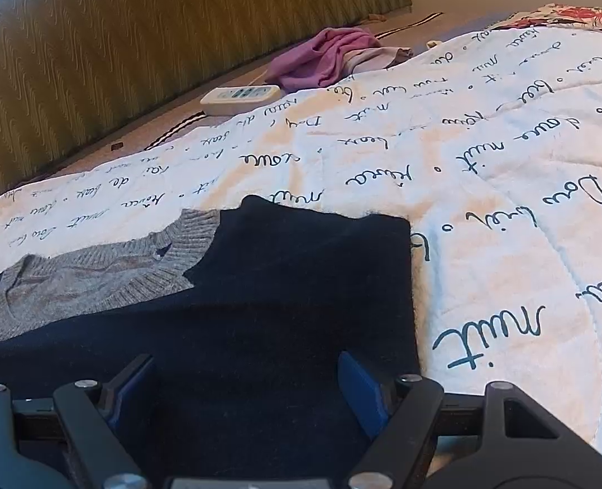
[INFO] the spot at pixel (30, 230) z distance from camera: 38 centimeters
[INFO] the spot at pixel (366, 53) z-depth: 65 centimeters
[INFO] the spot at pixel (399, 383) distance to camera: 10 centimeters
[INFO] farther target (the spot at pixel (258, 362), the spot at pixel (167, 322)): The spot at pixel (167, 322)
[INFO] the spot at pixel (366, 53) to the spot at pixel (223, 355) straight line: 64 centimeters
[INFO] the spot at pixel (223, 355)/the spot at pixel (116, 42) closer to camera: The spot at pixel (223, 355)
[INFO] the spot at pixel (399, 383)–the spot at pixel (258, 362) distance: 6 centimeters
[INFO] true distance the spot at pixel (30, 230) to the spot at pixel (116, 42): 74 centimeters
